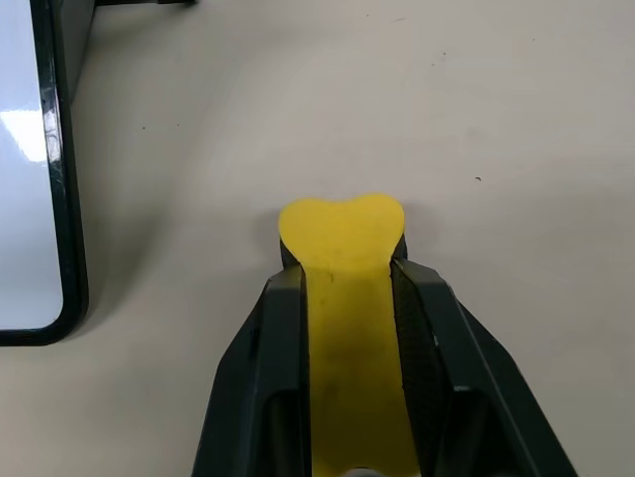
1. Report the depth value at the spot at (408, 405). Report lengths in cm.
8.1
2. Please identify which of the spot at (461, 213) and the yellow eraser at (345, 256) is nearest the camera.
yellow eraser at (345, 256)
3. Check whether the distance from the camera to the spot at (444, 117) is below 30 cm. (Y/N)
Y.
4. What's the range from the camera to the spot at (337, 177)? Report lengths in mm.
129
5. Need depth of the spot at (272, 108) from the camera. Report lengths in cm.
13.9
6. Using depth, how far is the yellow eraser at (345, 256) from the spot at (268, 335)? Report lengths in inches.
1.5
